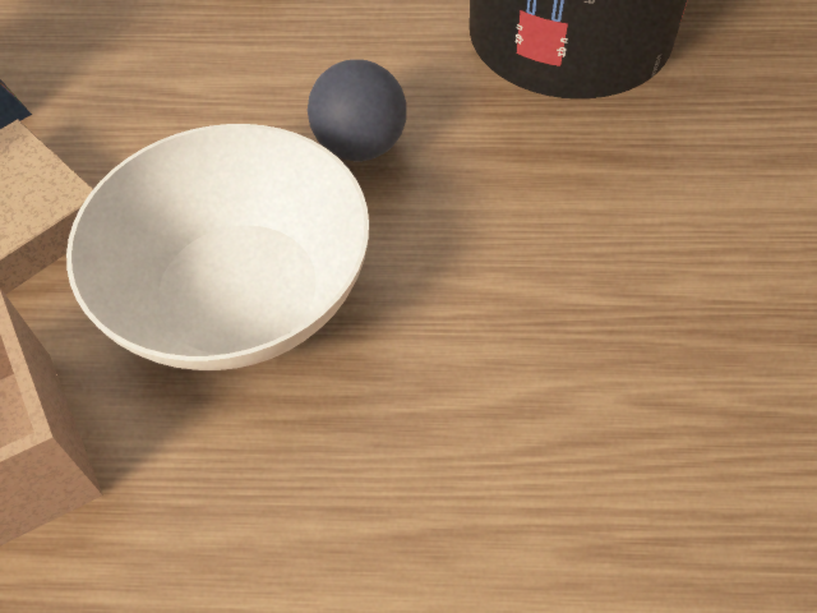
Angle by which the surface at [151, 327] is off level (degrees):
47°
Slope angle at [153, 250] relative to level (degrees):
47°
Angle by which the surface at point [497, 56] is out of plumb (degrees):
1°
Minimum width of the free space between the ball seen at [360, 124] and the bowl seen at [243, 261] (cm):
1.6 cm
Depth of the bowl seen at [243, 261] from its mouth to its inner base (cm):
3.0 cm
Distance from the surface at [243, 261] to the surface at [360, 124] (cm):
6.3 cm
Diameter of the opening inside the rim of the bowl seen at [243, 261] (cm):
9.1 cm
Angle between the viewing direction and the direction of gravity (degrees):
34°
